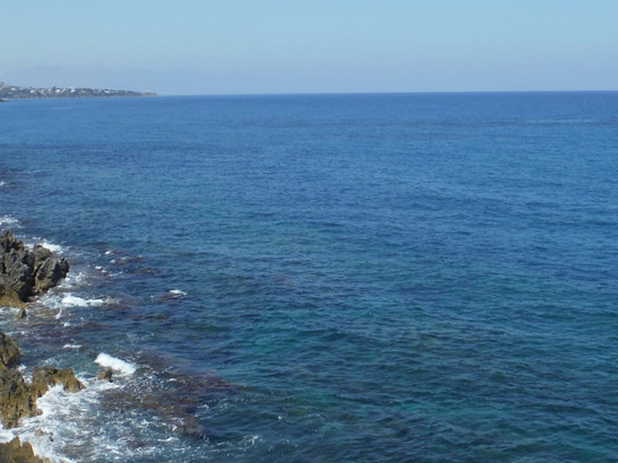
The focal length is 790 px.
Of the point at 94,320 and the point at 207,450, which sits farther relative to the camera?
the point at 94,320

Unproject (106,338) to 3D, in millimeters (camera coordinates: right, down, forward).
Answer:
(-10443, 5468, 42395)

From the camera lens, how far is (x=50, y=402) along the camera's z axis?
34.7 metres

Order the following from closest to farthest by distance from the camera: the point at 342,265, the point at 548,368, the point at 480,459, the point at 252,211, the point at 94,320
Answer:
the point at 480,459, the point at 548,368, the point at 94,320, the point at 342,265, the point at 252,211

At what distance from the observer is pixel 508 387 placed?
34.8 metres

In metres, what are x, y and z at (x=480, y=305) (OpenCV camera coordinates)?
(9.94, 4.25, 45.36)

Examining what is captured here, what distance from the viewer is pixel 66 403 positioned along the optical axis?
34.6 meters

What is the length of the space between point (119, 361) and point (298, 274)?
16.9m

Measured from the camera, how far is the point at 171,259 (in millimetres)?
58952

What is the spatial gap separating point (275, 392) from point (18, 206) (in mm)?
55339

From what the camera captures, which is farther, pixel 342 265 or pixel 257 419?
pixel 342 265

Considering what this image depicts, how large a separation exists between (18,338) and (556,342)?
27.5m

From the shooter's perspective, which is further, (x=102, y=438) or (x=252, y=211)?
(x=252, y=211)

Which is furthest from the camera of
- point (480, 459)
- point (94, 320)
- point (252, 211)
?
point (252, 211)

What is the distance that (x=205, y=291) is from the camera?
50327mm

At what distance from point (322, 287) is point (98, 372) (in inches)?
650

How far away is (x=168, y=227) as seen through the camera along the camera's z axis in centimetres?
7019

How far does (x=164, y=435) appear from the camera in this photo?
31937 mm

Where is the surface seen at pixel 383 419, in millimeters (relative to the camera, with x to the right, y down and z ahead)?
(3065, 7559, 32530)

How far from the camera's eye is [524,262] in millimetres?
53913

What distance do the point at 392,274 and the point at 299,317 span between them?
388 inches

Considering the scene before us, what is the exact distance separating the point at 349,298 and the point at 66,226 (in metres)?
34.1

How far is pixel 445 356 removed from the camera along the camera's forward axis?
38.4 m
